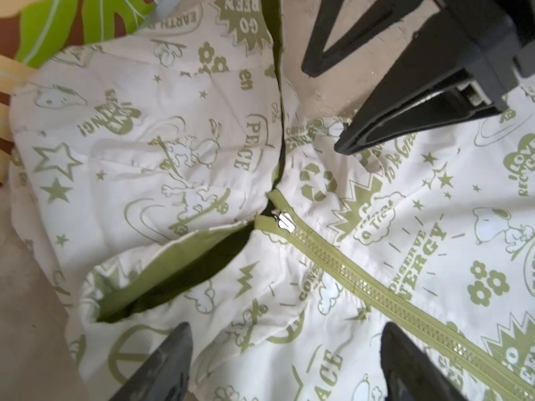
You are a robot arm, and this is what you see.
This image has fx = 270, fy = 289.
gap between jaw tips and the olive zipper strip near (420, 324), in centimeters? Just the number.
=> 14.1
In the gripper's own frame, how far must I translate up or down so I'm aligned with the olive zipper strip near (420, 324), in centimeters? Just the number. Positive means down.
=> 8.0
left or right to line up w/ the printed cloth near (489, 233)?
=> right
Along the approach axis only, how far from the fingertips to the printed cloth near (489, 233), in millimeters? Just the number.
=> 117
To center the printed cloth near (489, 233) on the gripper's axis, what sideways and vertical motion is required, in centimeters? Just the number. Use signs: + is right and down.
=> [16.5, 4.1]
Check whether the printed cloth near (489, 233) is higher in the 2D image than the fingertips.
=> yes
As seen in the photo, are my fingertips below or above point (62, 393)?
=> above
